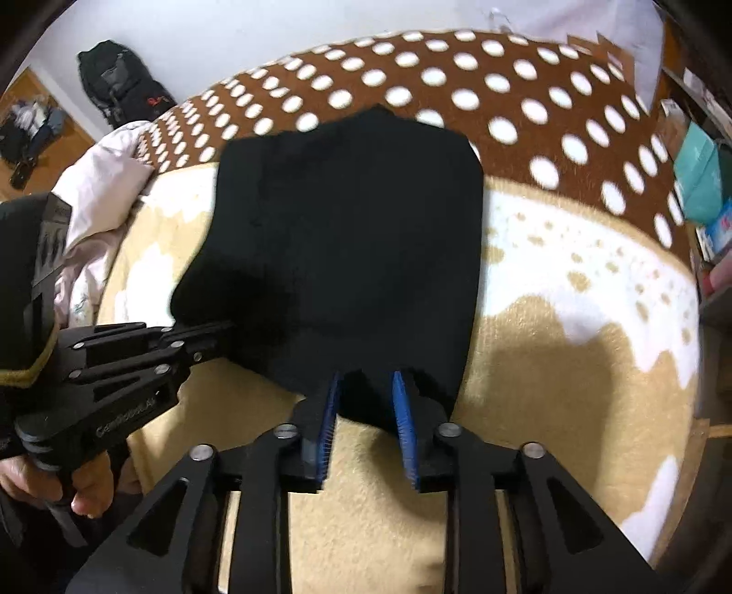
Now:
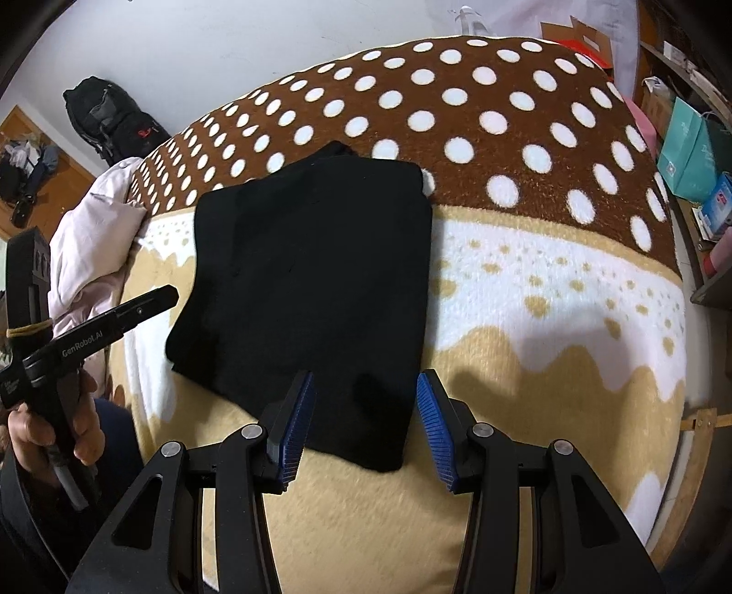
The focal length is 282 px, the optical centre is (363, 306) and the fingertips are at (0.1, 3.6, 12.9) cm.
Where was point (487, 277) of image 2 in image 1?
[534, 249]
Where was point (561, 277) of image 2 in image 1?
[599, 258]
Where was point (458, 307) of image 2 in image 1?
[506, 274]
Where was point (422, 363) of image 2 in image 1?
[473, 327]
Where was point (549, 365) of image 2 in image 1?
[591, 339]
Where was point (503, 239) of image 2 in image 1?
[546, 216]
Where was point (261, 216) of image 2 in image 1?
[294, 165]
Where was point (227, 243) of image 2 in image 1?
[250, 192]
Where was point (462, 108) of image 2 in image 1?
[505, 95]
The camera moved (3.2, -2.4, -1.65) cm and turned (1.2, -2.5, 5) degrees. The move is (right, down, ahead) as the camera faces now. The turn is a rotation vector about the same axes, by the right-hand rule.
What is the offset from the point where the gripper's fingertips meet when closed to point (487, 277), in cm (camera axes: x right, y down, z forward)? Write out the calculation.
Match in image 1: (534, 249)
Lens distortion: too large to triangulate
Estimated depth ≈ 16.2 cm
Right of the camera ≈ 7.7 cm
Down from the camera ≈ -1.8 cm
From the fingertips = (right, down, depth) − fingertips = (7.7, -1.8, 16.2) − (0.1, 3.6, 12.9) = (7.6, -5.4, 3.3) cm
If I closed now, would that point be between the fingertips? no
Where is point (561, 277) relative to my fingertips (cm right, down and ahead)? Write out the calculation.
Match in image 1: (599, 258)
Lens distortion: too large to triangulate
Estimated depth ≈ 14.4 cm
Right of the camera ≈ 12.4 cm
Down from the camera ≈ -1.8 cm
From the fingertips = (right, down, depth) − fingertips = (12.4, -1.8, 14.4) − (0.1, 3.6, 12.9) = (12.3, -5.4, 1.5) cm
If I closed now, would that point be between the fingertips? no
